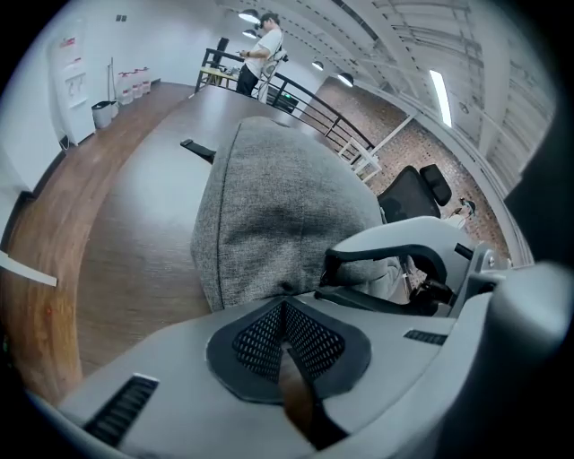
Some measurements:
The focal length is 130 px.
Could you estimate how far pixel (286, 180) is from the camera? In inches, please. 5
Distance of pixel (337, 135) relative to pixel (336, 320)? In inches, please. 169
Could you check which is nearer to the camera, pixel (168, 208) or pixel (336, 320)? pixel (336, 320)
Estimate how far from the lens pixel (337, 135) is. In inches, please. 125
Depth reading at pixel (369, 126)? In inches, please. 123
